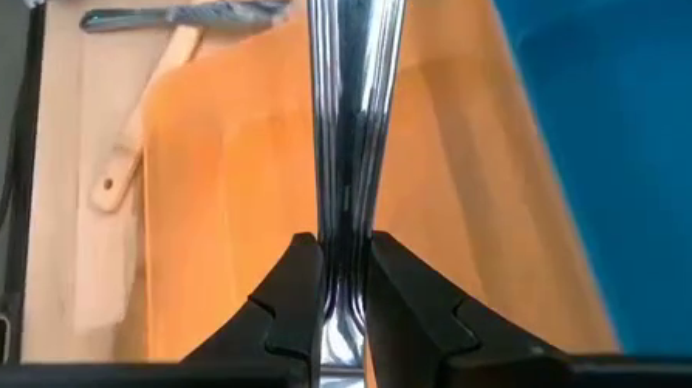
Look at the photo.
Question: Estimate depth: point (485, 64). Report lengths in cm. A rough figure will do.
Answer: 27

Question: what is distance between the silver metal knife at pixel (347, 57) and point (669, 255)
Report lengths in cm. A rough figure will do.
Answer: 21

Question: Is the silver metal knife at pixel (347, 57) out past 5 centimeters from the camera? Return a boolean.
Answer: true

Question: What's the additional depth of point (638, 200) compared with point (189, 365) (cm)? A rough figure will do.
Answer: 20

Question: Estimate how far point (206, 167) lies from point (189, 365) in the physical scene. Report lengths in cm. A rough figure will do.
Answer: 29

Question: From the camera, how far is point (324, 61) (cm)? A rough figure will do.
Answer: 9

Question: Camera distance of point (206, 167) (cm)? A rough figure will do.
Answer: 31

